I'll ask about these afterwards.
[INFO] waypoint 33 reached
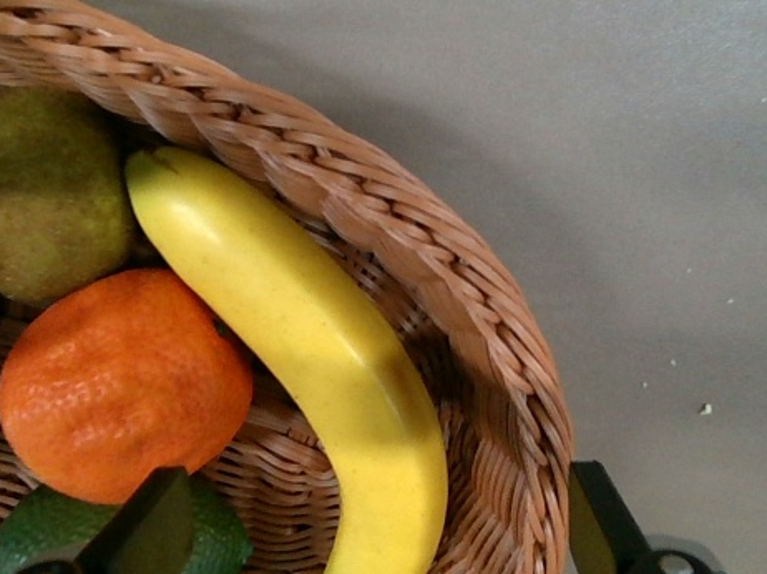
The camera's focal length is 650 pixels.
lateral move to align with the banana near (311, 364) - 2.3 centimeters to the left
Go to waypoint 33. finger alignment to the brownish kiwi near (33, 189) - 10.3 centimeters to the left, 7.2 centimeters up
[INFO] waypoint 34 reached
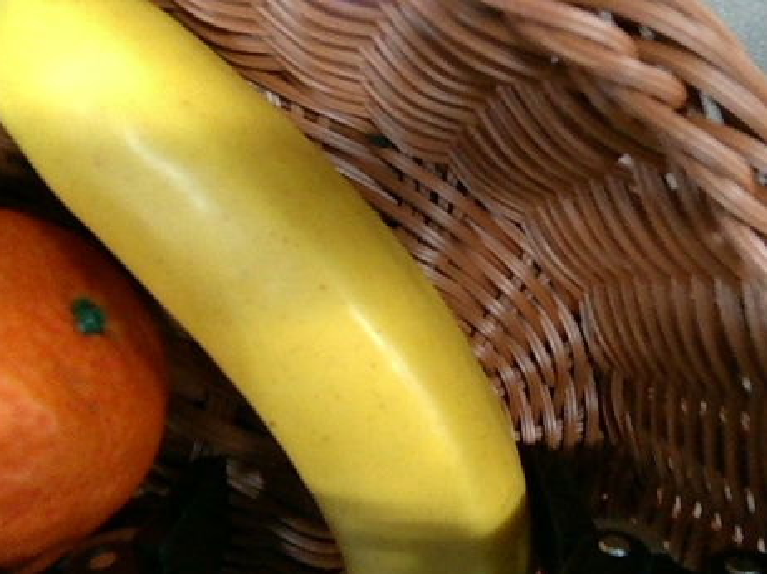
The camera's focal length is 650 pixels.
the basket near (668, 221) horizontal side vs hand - right
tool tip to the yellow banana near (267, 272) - 8.2 centimeters
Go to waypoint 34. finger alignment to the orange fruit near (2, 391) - 5.6 centimeters to the left, 4.4 centimeters up
